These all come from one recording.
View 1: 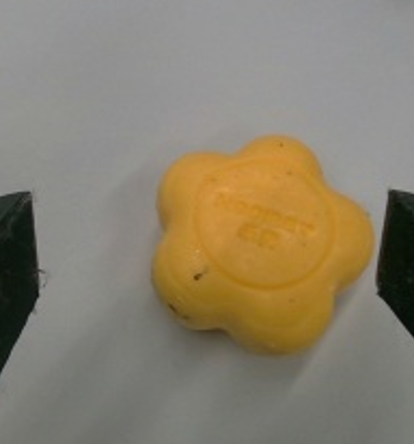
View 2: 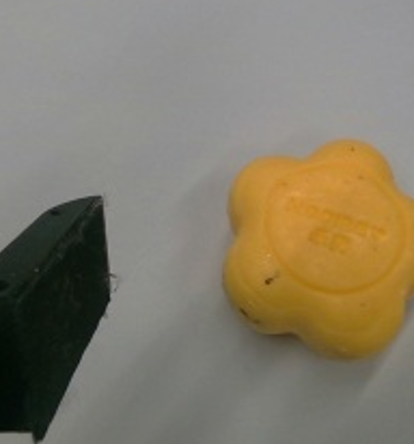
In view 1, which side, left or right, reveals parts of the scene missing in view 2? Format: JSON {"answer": "right"}
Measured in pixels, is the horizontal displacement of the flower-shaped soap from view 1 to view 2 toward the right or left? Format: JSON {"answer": "right"}
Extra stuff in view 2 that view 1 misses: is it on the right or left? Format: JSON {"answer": "left"}
